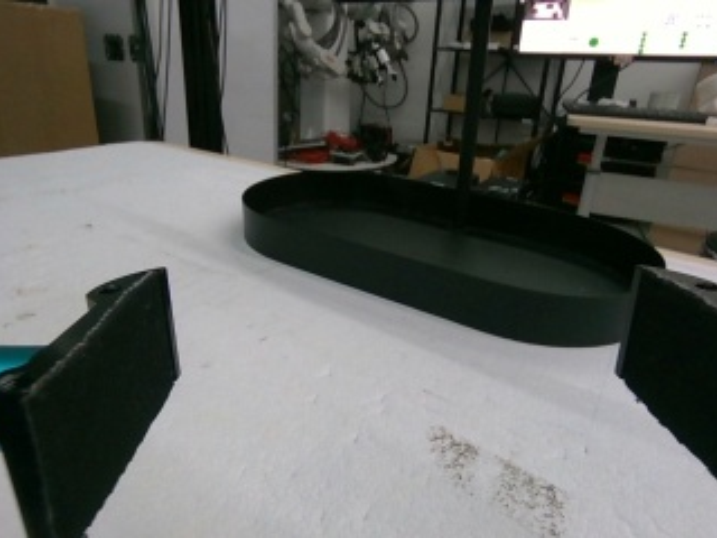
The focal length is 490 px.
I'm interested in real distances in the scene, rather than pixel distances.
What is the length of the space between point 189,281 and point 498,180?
185.2 cm

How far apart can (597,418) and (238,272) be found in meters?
0.215

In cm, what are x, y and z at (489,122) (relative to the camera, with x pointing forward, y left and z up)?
(322.3, -86.0, 96.6)

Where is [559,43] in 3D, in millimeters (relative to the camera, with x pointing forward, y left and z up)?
(1572, -643, 723)

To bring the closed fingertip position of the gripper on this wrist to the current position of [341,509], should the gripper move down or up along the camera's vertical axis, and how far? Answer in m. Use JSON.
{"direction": "down", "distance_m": 0.070}

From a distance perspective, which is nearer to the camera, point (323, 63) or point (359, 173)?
point (359, 173)

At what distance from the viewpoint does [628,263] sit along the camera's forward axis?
0.326 meters

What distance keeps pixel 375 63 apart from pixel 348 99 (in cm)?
32.1

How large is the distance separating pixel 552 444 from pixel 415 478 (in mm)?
57

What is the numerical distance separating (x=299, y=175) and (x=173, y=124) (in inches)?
57.73

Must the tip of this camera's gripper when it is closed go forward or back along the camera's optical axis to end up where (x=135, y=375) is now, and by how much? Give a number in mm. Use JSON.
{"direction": "back", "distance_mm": 38}

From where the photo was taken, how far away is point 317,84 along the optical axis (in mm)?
3298

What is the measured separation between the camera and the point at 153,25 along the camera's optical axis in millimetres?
1618

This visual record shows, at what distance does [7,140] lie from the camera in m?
1.806

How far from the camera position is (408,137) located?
12.024 feet

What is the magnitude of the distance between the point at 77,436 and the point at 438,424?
0.154m

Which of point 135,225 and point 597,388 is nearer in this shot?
point 597,388

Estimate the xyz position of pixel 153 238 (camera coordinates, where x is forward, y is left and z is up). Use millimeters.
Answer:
(359, 153, 23)

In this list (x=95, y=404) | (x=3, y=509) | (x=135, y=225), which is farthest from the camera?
(x=135, y=225)

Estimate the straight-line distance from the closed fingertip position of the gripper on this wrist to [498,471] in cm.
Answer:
9.8

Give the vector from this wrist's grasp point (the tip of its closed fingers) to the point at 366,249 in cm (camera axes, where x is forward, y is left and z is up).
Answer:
(17.3, 0.1, 1.7)

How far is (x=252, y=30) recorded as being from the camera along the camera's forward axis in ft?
8.126

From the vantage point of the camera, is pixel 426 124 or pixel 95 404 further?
pixel 426 124

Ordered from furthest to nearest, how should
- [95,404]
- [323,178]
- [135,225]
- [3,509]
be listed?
1. [323,178]
2. [135,225]
3. [3,509]
4. [95,404]

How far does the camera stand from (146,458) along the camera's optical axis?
0.167 meters

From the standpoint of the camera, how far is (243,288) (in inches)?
11.49

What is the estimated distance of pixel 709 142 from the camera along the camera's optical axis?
48.15 inches
